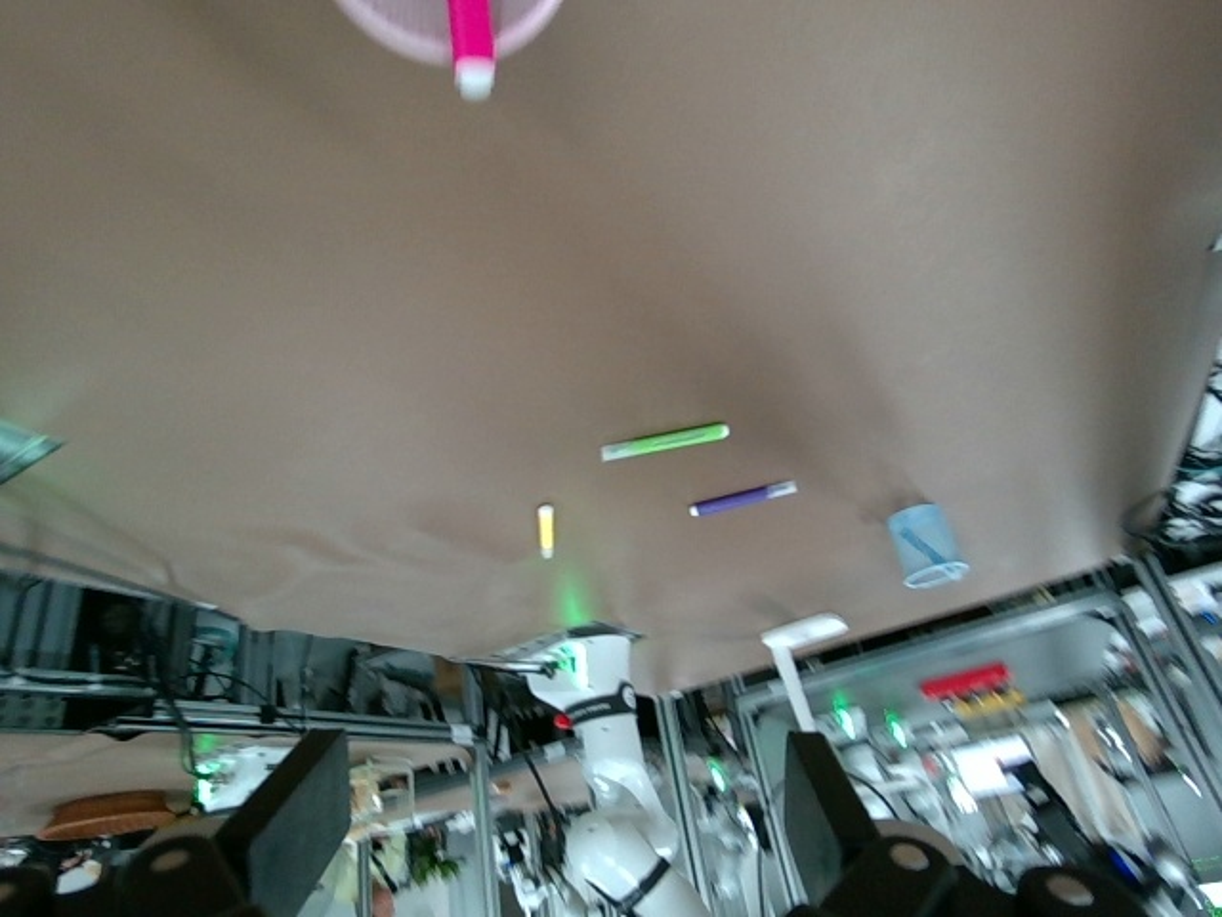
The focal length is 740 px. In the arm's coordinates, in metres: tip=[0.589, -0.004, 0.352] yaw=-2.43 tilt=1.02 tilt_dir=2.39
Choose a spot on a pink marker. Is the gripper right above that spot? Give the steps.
Pink marker: pixel (472, 46)
Spot straight below the gripper: (469, 58)
Gap right in the image ~ 0.002 m
Gap up in the image ~ 0.002 m
Image right, in the arm's axes = (cos(yaw), sin(yaw)) = (cos(-2.43), sin(-2.43)) = (-0.757, -0.653)
Image up, in the arm's axes = (-sin(yaw), cos(yaw)) = (0.653, -0.757)
Move = gap right * image right + gap up * image up = 0.002 * (-0.757, -0.653) + 0.002 * (0.653, -0.757) = (0.000, -0.003) m
Goal = tip + move = (0.589, -0.004) + (0.000, -0.003) = (0.589, -0.007) m
Distance to move = sqrt(0.000**2 + (-0.003)**2) = 0.003 m
Lined up (within 0.02 m)? 0.003 < 0.02, so yes
